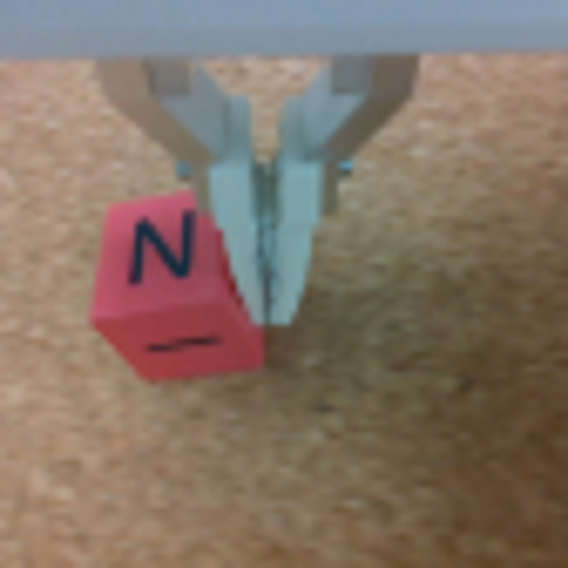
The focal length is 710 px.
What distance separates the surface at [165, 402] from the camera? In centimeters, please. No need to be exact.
19 centimetres

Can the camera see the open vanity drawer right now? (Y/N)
N

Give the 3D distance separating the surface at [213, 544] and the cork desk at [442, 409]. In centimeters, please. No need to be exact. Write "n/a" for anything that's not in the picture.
6 centimetres

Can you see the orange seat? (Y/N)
N

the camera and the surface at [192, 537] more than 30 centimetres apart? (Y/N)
N

